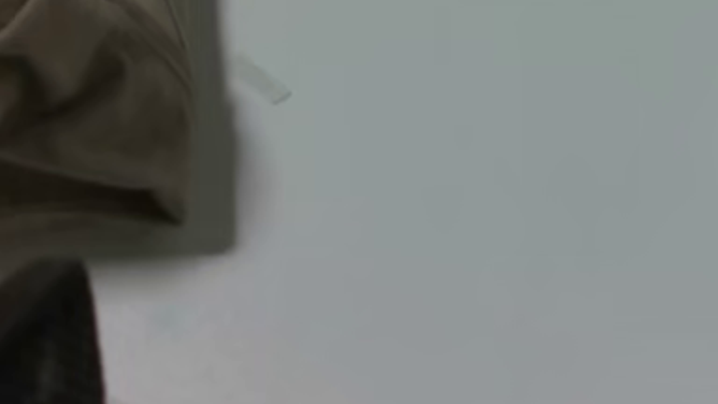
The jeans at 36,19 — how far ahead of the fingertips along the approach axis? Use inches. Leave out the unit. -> 9.7
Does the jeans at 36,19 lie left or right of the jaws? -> left
